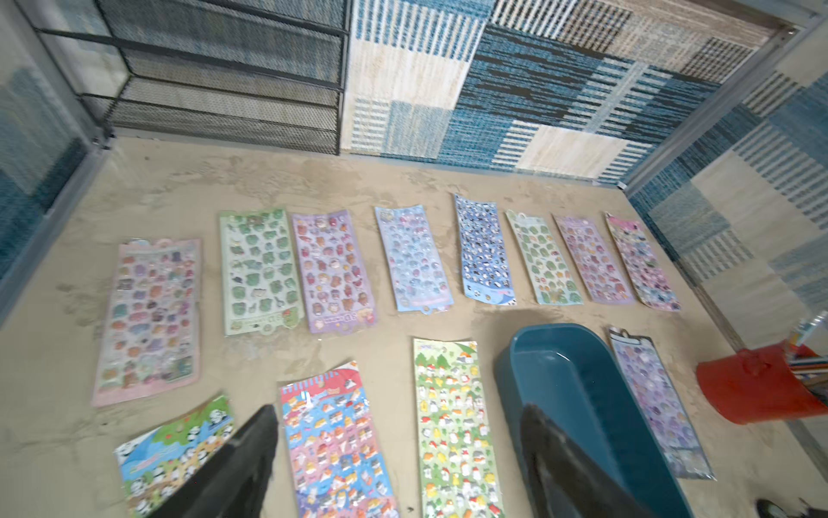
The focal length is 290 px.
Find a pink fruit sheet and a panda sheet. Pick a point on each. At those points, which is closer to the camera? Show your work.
Pink fruit sheet: at (340, 306), depth: about 41.6 cm
Panda sheet: at (159, 459), depth: about 28.7 cm
Comparison: 28.7 < 41.6
Answer: panda sheet
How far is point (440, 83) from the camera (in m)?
0.54
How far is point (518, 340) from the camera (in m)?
0.41
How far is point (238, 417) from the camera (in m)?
0.32
